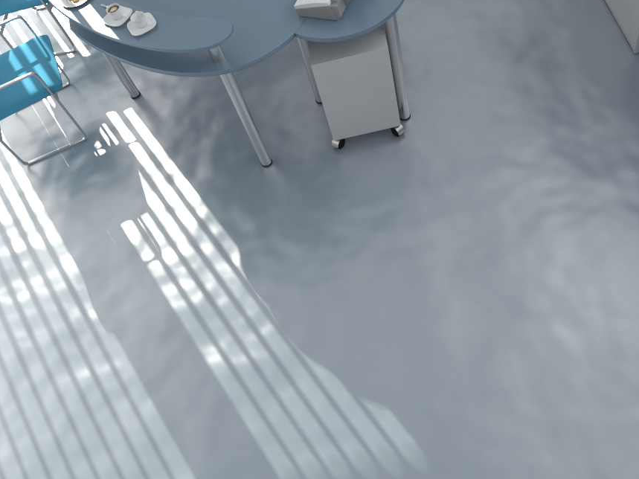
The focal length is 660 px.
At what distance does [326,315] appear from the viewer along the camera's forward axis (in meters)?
2.97

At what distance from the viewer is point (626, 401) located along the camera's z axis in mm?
2520

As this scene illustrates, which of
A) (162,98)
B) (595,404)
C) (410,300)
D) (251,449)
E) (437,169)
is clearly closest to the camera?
(595,404)

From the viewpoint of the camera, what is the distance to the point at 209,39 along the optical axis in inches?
107

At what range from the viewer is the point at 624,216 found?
291 cm

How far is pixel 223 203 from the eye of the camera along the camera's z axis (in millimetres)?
3414

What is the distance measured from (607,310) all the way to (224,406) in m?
1.66

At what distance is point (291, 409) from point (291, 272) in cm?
65

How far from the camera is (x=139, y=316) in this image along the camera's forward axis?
3176mm

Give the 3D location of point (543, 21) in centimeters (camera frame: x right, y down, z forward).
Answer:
(123, -120, 359)

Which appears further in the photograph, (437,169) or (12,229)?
(12,229)

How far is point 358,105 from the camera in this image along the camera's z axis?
318cm

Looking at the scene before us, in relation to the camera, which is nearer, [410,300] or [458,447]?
[458,447]

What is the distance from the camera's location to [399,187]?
10.6 feet

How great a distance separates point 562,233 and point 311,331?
1.21m

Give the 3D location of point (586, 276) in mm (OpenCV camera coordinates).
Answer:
(1143, 158, 2805)

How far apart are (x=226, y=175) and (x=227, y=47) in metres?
0.81

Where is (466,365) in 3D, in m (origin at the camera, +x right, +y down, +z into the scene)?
(0.61, 0.52, 2.72)

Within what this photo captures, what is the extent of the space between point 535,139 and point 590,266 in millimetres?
728

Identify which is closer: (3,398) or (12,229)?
(3,398)

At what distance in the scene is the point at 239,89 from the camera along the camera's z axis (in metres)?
3.01

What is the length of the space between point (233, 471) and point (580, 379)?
1.45 metres

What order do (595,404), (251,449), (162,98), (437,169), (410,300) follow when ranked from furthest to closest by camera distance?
1. (162,98)
2. (437,169)
3. (410,300)
4. (251,449)
5. (595,404)
